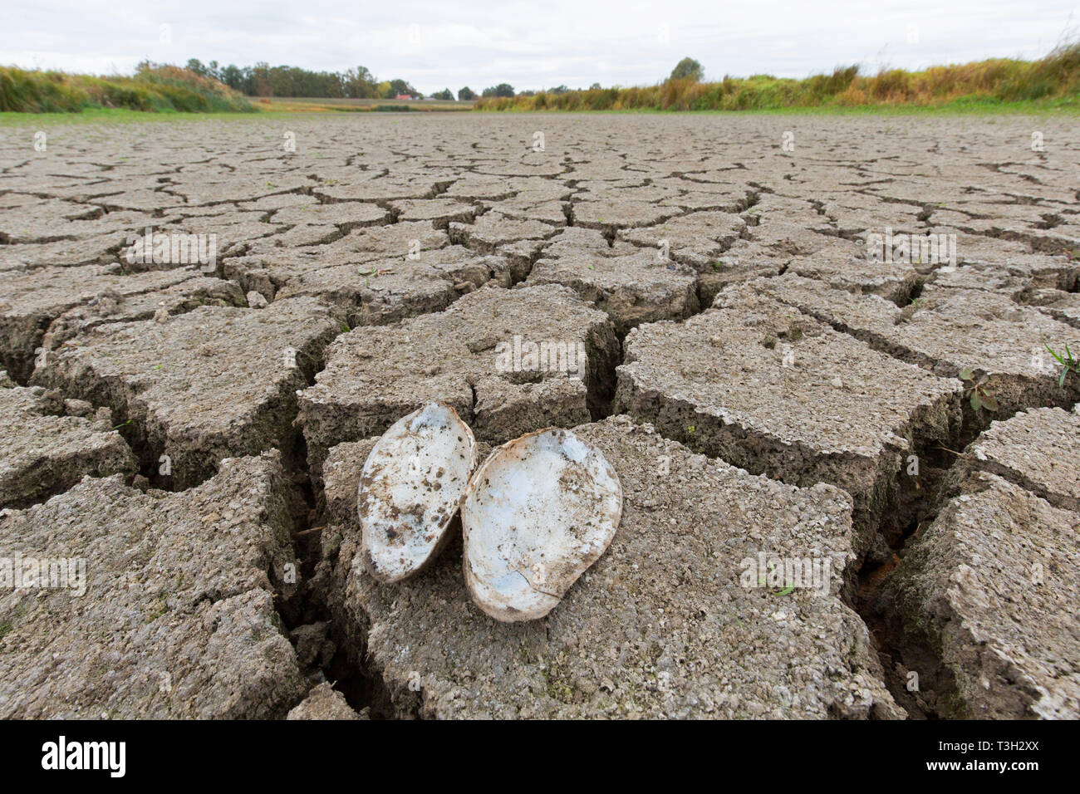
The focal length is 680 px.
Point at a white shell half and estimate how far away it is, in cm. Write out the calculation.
Pixel: (537, 523)
Edge pixels: (489, 614), (578, 438)
Apparent size = sqrt((578 - 489)^2 + (614 - 438)^2) = 197 px
Actual size: about 11.5 cm
Depth = focal length * actual size / apparent size = 680 * 11.5 / 197 = 39.7 cm
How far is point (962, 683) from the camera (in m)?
0.346
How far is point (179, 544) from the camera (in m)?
0.406
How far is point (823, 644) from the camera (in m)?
0.354
